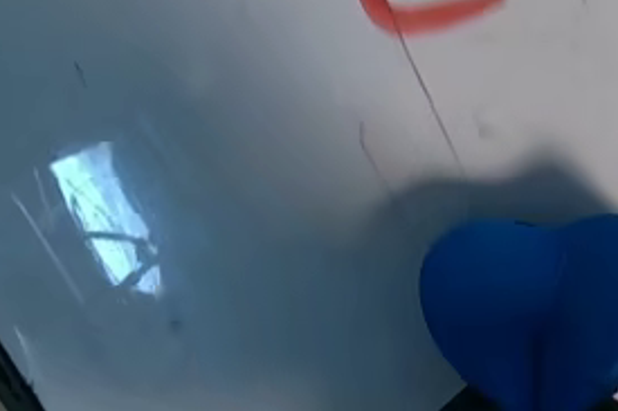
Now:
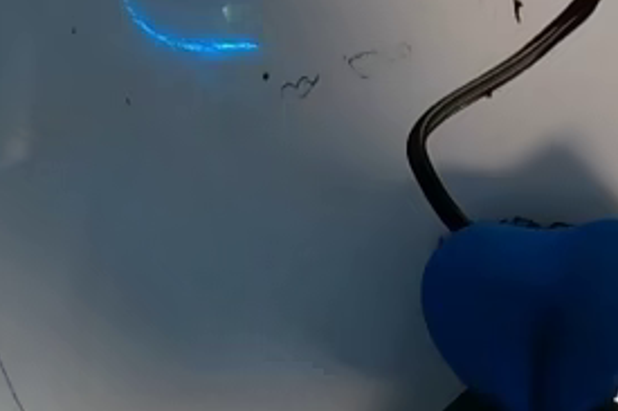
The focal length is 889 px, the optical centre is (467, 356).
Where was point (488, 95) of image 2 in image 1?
out of view
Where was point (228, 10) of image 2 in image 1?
out of view
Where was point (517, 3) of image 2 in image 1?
out of view
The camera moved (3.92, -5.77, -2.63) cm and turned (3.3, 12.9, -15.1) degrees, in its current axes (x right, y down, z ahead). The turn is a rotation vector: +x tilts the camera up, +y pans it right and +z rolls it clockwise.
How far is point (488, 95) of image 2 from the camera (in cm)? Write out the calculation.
Match in image 1: out of view, so can't triangulate
Estimated depth ≈ 12.0 cm
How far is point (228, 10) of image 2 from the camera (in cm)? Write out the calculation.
Match in image 1: out of view, so can't triangulate
Estimated depth ≈ 11.1 cm
